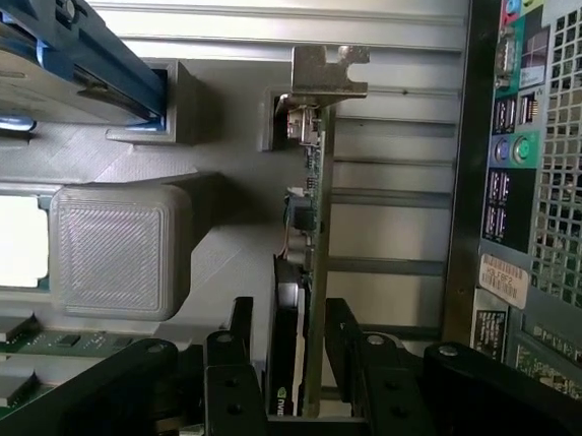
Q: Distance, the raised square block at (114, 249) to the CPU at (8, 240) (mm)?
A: 167 mm.
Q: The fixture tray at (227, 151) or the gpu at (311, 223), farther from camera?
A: The fixture tray.
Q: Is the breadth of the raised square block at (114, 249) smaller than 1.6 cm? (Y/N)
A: N.
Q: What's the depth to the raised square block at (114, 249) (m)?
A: 0.082 m.
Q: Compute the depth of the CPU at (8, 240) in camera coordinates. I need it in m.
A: 0.212 m.
